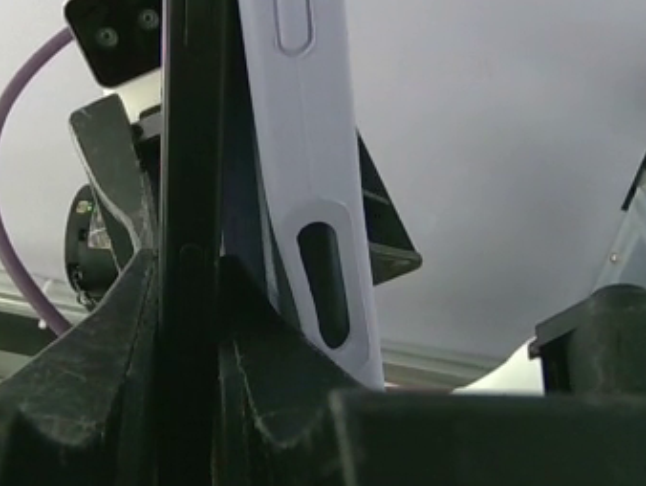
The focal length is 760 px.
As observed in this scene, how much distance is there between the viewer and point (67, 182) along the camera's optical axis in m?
0.702

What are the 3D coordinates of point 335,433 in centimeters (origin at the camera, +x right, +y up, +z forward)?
(0.0, -0.9, 3.6)

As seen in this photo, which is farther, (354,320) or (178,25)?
(354,320)

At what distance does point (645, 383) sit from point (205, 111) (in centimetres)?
36.3

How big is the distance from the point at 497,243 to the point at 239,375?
68.3 cm

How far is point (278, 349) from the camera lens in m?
0.095

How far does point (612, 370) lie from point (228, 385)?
0.361 m

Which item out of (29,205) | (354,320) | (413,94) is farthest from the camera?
(29,205)

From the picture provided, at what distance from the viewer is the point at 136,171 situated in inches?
9.35

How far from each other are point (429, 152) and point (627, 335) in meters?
0.313

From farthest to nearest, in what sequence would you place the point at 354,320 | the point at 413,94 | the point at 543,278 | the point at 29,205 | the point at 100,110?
1. the point at 543,278
2. the point at 29,205
3. the point at 413,94
4. the point at 100,110
5. the point at 354,320

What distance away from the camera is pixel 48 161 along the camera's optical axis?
2.257 ft

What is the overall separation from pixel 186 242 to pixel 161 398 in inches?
0.83

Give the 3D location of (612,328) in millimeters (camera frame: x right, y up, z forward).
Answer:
(147, -42, 419)

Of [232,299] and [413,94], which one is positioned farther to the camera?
[413,94]

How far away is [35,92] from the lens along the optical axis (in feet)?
2.117

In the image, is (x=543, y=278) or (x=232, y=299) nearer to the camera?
(x=232, y=299)

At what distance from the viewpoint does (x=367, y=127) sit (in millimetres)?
683

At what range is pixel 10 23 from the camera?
0.609 m

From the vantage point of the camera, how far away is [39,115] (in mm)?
659

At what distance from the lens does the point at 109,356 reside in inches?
3.46

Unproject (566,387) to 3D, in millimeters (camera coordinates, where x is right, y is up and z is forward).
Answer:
(127, -75, 432)
